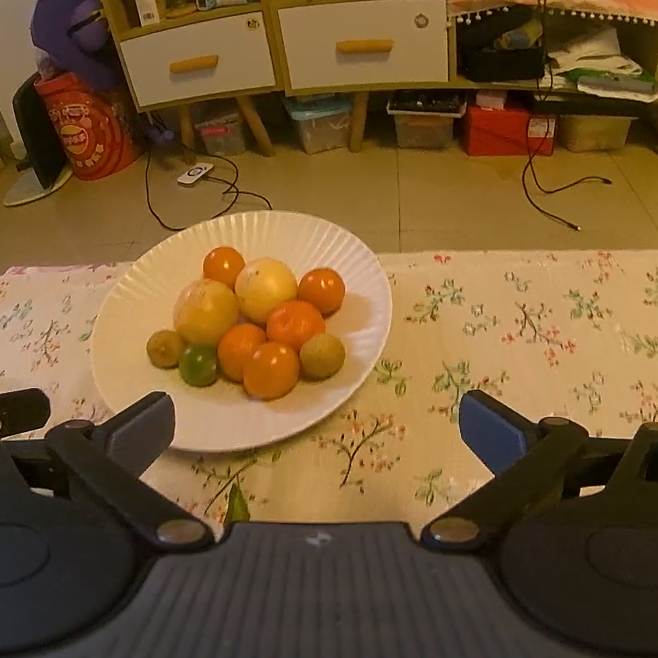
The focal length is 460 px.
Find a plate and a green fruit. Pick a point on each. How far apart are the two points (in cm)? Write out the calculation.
Plate: pixel (215, 420), depth ≈ 26.1 cm
Green fruit: pixel (197, 364), depth ≈ 28.9 cm
Offset in the image plane ≈ 3.3 cm
Depth offset = 28.9 - 26.1 = 2.8 cm
Total distance = √(offset in the image plane² + depth offset²) = √(3.3² + 2.8²) = 4.3 cm
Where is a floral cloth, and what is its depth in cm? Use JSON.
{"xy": [609, 342], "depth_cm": 28.4}
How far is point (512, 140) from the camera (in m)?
1.01
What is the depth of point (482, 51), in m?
0.86
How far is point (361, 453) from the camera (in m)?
0.26
